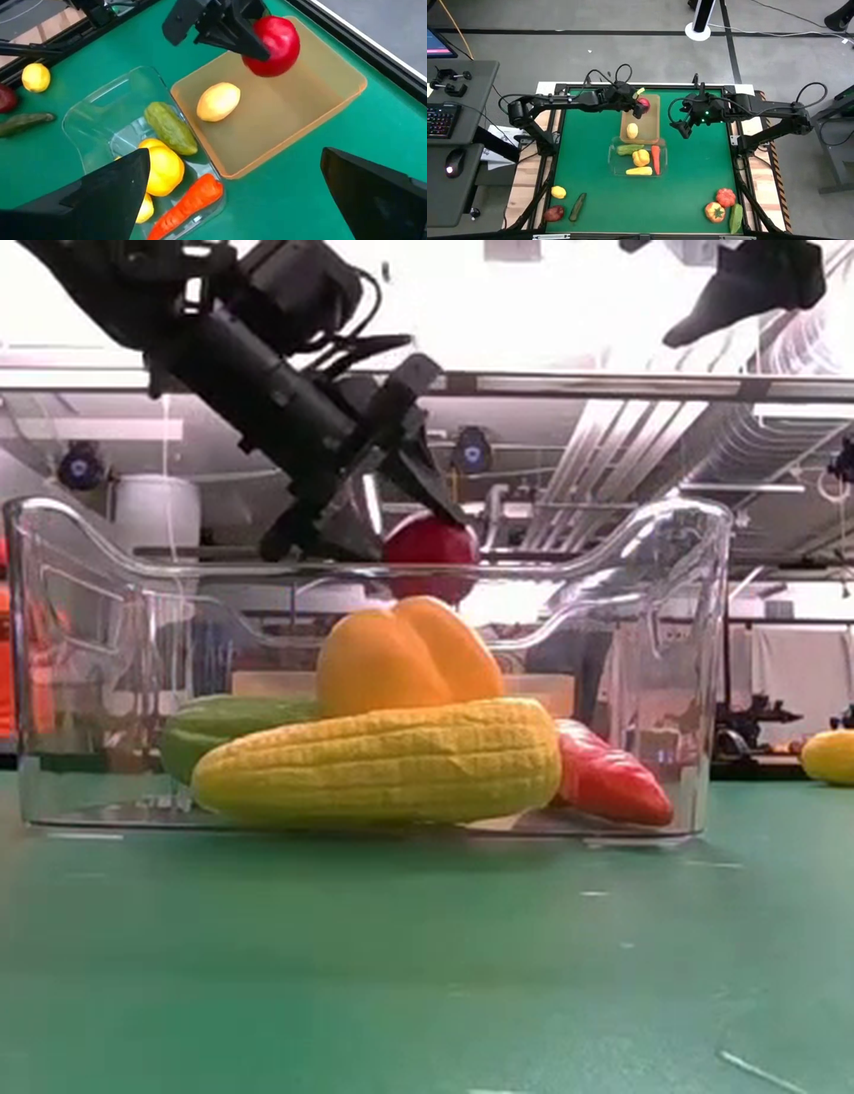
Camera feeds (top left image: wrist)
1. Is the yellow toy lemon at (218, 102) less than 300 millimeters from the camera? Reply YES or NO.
NO.
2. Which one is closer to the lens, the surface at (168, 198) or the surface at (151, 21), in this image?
The surface at (168, 198).
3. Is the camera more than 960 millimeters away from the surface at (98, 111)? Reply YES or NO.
NO.
